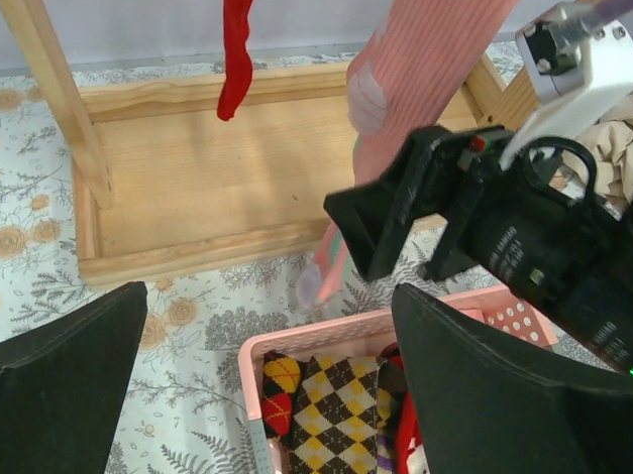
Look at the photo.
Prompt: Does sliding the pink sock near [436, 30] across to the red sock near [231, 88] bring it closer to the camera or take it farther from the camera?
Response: farther

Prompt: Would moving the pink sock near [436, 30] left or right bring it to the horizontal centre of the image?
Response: left

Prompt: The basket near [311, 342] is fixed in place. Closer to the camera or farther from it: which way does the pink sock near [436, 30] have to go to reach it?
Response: farther

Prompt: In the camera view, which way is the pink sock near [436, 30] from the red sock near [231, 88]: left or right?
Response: right

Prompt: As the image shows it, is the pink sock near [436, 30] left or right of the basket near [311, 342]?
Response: right

